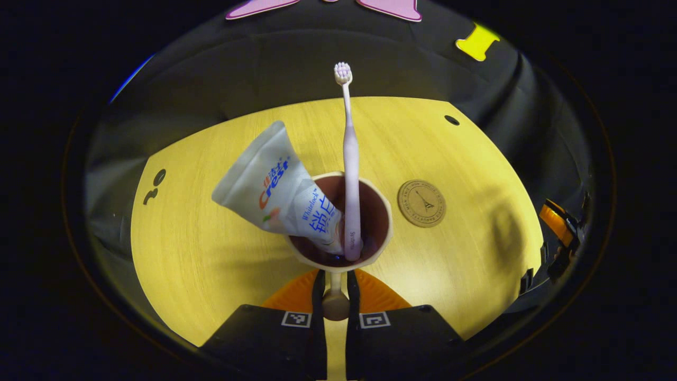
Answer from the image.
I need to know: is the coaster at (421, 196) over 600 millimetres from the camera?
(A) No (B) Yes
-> A
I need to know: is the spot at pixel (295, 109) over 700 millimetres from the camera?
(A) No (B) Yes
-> A
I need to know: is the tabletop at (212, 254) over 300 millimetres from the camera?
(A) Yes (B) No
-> B
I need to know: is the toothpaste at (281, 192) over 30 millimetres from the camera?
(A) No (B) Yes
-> B
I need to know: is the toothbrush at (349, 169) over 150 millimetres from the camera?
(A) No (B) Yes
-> A
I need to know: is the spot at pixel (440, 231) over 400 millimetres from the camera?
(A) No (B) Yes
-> A
